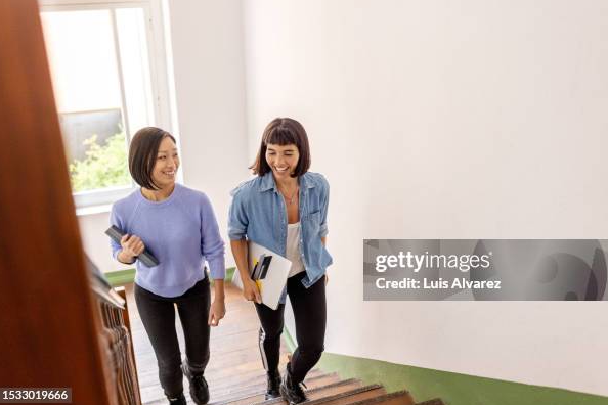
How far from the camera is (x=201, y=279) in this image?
7.37 feet

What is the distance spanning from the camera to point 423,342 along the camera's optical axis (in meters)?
2.21

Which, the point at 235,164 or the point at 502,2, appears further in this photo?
the point at 235,164

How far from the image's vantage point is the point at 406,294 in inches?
88.9

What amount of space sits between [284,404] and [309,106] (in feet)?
4.93

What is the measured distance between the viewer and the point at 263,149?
214 cm

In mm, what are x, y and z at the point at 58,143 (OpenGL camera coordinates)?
(-240, 58, -526)

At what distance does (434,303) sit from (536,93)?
0.94m

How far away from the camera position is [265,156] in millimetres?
2143

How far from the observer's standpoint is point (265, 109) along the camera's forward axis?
360 centimetres

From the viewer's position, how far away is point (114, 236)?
6.69 ft

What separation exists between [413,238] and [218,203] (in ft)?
7.85

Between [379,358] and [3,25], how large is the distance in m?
2.36

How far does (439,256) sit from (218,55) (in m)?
2.56

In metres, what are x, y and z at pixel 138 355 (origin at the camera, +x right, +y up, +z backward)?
(-1.07, -0.99, -3.49)

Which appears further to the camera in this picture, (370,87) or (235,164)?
(235,164)

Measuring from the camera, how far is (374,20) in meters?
2.12

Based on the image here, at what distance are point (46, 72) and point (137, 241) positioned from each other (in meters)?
1.58

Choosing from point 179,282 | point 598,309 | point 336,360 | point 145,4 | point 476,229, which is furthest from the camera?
point 145,4

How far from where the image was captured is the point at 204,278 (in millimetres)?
2273

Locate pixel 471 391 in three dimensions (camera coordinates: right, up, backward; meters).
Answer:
(0.61, -0.69, -1.97)

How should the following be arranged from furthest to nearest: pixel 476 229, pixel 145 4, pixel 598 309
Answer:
1. pixel 145 4
2. pixel 476 229
3. pixel 598 309
